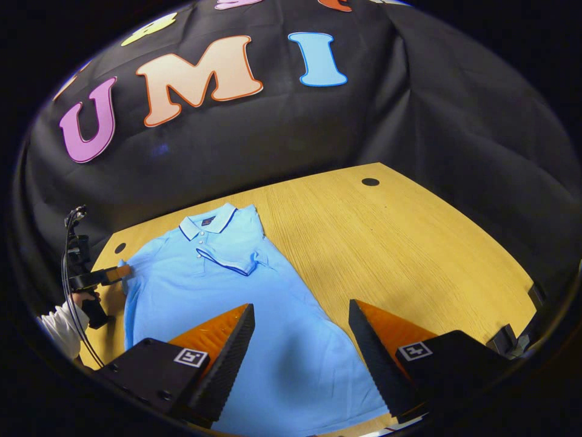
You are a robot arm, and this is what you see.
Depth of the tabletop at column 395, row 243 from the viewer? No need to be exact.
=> 33 cm
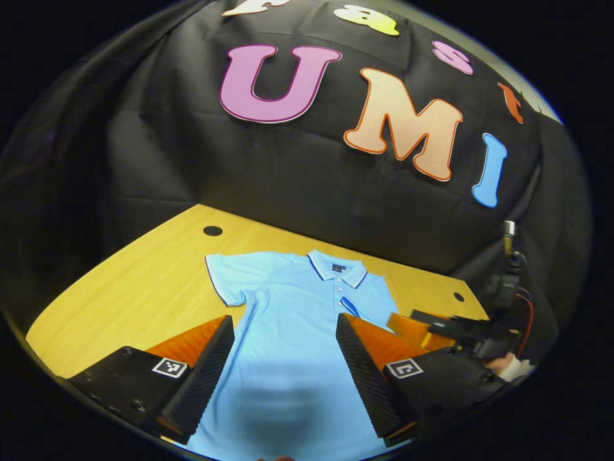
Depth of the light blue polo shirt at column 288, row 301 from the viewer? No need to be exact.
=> 35 cm
